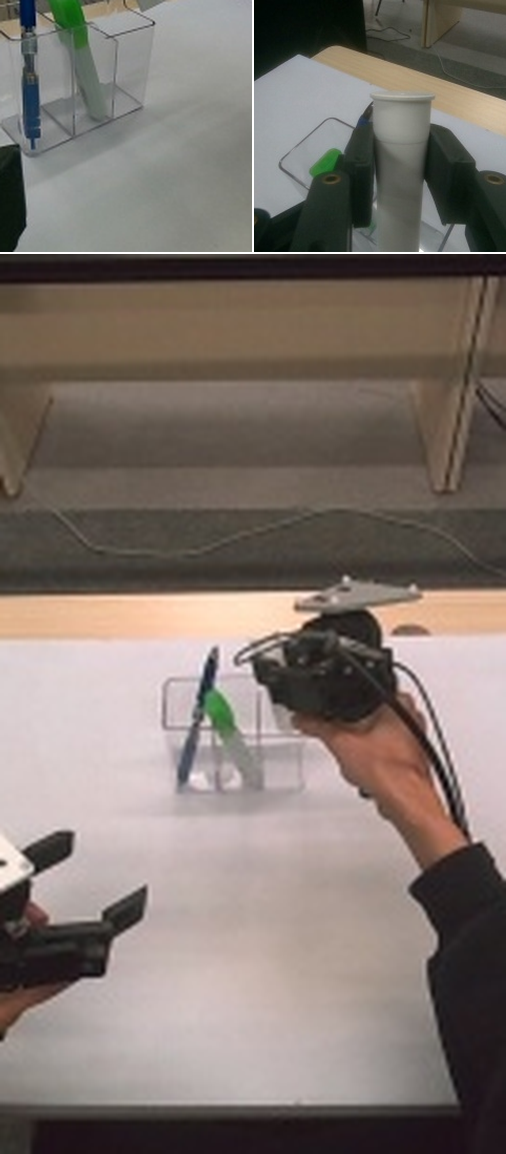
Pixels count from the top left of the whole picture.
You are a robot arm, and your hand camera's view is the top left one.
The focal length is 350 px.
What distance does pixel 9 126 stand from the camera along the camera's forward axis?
294 millimetres

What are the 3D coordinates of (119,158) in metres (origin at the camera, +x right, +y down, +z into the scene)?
(-0.005, 0.027, 0.292)

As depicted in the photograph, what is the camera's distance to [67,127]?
29.4 cm

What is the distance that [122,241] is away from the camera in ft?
0.755

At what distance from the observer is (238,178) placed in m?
0.285

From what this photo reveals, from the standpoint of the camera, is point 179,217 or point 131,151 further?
point 131,151

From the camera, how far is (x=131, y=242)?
230mm

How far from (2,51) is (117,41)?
0.087 meters

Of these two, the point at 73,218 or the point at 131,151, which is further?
the point at 131,151

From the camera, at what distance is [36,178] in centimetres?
27.0

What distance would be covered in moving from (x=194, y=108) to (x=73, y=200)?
165 millimetres

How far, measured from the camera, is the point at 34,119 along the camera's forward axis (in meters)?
0.267

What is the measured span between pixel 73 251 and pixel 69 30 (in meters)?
0.146

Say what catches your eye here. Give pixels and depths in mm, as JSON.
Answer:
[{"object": "green-capped marker", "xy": [77, 48], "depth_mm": 255}, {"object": "blue pen", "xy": [28, 48], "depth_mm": 229}]

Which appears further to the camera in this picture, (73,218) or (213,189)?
(213,189)

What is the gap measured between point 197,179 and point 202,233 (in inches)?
1.99

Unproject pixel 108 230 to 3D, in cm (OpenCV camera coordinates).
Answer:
(-1.2, 7.1, 23.7)

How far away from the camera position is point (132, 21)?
1.043 ft
